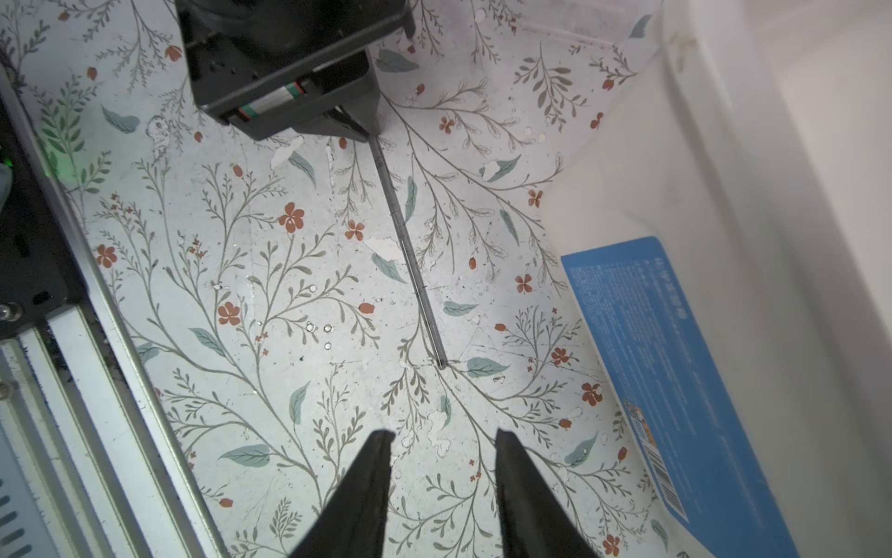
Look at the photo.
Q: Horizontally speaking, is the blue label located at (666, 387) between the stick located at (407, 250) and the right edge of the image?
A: yes
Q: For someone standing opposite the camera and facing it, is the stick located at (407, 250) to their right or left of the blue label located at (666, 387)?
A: right
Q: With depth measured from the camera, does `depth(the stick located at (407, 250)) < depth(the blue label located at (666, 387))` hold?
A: no
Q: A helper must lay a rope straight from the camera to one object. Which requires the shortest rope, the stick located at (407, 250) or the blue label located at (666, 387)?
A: the blue label
